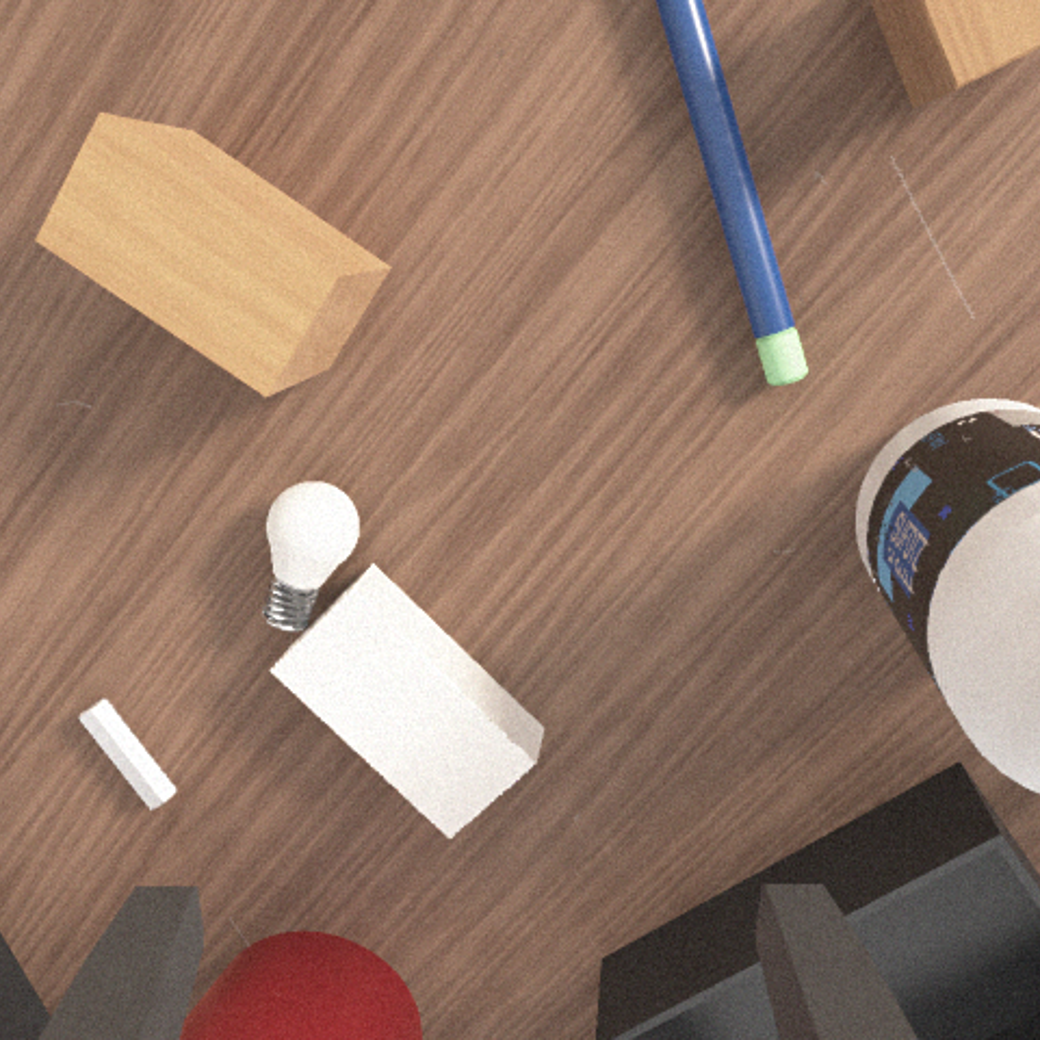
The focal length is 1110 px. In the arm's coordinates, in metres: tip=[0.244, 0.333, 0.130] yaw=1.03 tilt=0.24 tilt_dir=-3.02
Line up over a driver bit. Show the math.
Driver bit: pixel (128, 752)
Spot straight below the gripper: (567, 571)
Gap right in the image ≈ -0.114 m
Gap up in the image ≈ -0.053 m
Image right, in the arm's axes = (cos(yaw), sin(yaw)) = (cos(1.03), sin(1.03)) = (0.515, 0.857)
Image up, in the arm's axes = (-sin(yaw), cos(yaw)) = (-0.857, 0.515)
Move = gap right × image right + gap up × image up = -0.114 × (0.515, 0.857) + (-0.053) × (-0.857, 0.515) = (-0.013, -0.125) m
Goal = tip + move = (0.244, 0.333) + (-0.013, -0.125) = (0.231, 0.208) m
Length of the move = √((-0.013)² + (-0.125)²) = 0.126 m
Lined up before moving (within 0.02 m)? 0.126 ≥ 0.02, so no
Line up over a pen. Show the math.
Pen: pixel (733, 189)
Spot straight below the gripper: (567, 571)
Gap right in the image ≈ 0.033 m
Gap up in the image ≈ 0.090 m
Image right, in the arm's axes = (cos(yaw), sin(yaw)) = (cos(1.03), sin(1.03)) = (0.515, 0.857)
Image up, in the arm's axes = (-sin(yaw), cos(yaw)) = (-0.857, 0.515)
Move = gap right × image right + gap up × image up = 0.033 × (0.515, 0.857) + 0.090 × (-0.857, 0.515) = (-0.060, 0.075) m
Goal = tip + move = (0.244, 0.333) + (-0.060, 0.075) = (0.184, 0.408) m
Length of the move = √((-0.060)² + 0.075²) = 0.096 m
Lined up before moving (within 0.02 m)? 0.096 ≥ 0.02, so no
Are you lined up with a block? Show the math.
Block: pixel (412, 703)
Spot straight below the gripper: (567, 571)
Gap right in the image ≈ -0.035 m
Gap up in the image ≈ -0.028 m
Image right, in the arm's axes = (cos(yaw), sin(yaw)) = (cos(1.03), sin(1.03)) = (0.515, 0.857)
Image up, in the arm's axes = (-sin(yaw), cos(yaw)) = (-0.857, 0.515)
Move = gap right × image right + gap up × image up = -0.035 × (0.515, 0.857) + (-0.028) × (-0.857, 0.515) = (0.006, -0.044) m
Goal = tip + move = (0.244, 0.333) + (0.006, -0.044) = (0.250, 0.289) m
Length of the move = √(0.006² + (-0.044)²) = 0.044 m
Lined up (within 0.02 m)? 0.044 ≥ 0.02, so no
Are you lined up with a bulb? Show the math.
Bulb: pixel (306, 549)
Spot straight below the gripper: (567, 571)
Gap right in the image ≈ -0.059 m
Gap up in the image ≈ 0.009 m
Image right, in the arm's axes = (cos(yaw), sin(yaw)) = (cos(1.03), sin(1.03)) = (0.515, 0.857)
Image up, in the arm's axes = (-sin(yaw), cos(yaw)) = (-0.857, 0.515)
Move = gap right × image right + gap up × image up = -0.059 × (0.515, 0.857) + 0.009 × (-0.857, 0.515) = (-0.038, -0.046) m
Goal = tip + move = (0.244, 0.333) + (-0.038, -0.046) = (0.206, 0.287) m
Length of the move = √((-0.038)² + (-0.046)²) = 0.060 m
Lined up (within 0.02 m)? 0.060 ≥ 0.02, so no
